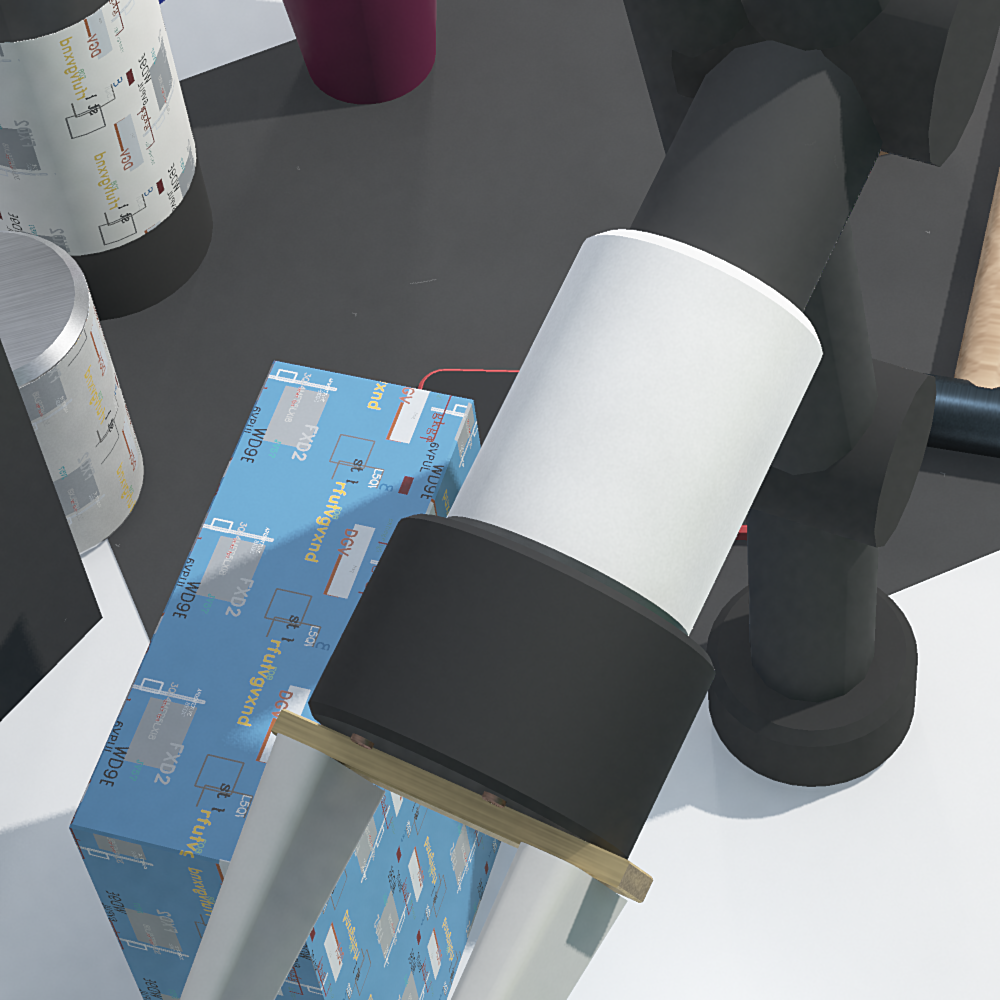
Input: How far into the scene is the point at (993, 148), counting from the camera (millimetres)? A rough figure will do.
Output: 1130 millimetres
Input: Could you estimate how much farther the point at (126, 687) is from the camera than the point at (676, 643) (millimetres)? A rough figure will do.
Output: 444 millimetres
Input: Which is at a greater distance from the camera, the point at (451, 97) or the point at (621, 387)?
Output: the point at (451, 97)
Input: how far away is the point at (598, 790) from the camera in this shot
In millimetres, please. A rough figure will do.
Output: 568 millimetres
